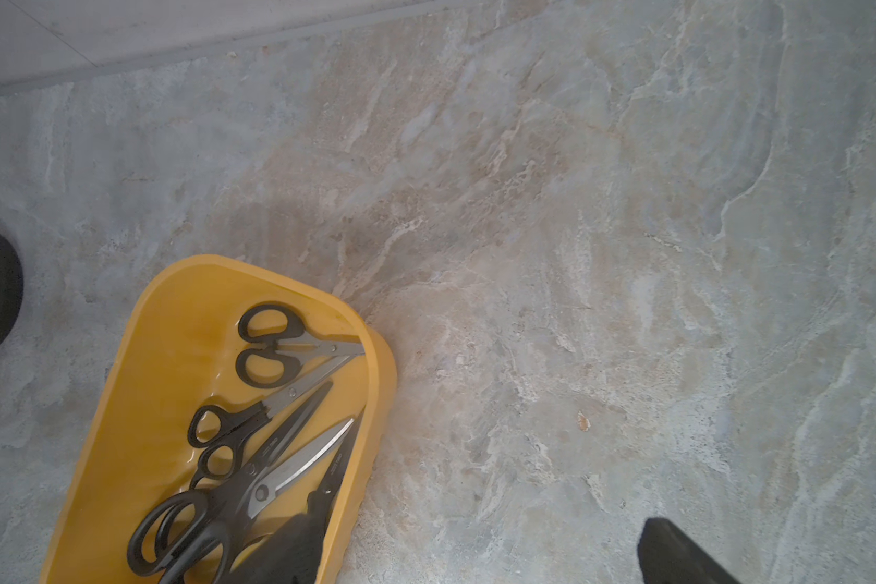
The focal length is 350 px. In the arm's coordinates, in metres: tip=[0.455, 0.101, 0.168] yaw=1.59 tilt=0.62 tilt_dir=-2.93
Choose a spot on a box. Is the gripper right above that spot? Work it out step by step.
Box: at (155, 347)
Where the gripper would land: (512, 438)
Offset right in the picture: about -0.228 m
Offset up in the picture: about 0.056 m
Picture right, in the arm's axes = (cos(yaw), sin(yaw)) = (cos(1.59), sin(1.59)) = (-0.019, 1.000)
Picture up, in the arm's axes = (-sin(yaw), cos(yaw)) = (-1.000, -0.019)
Move = offset right * picture right + offset up * picture up = -0.228 * (-0.019, 1.000) + 0.056 * (-1.000, -0.019) = (-0.052, -0.229) m
Goal = tip + move = (0.455, 0.101) + (-0.052, -0.229) = (0.403, -0.128) m
Length of the move = sqrt((-0.052)^2 + (-0.229)^2) = 0.235 m
Lined up (within 0.02 m)? 0.235 >= 0.02, so no
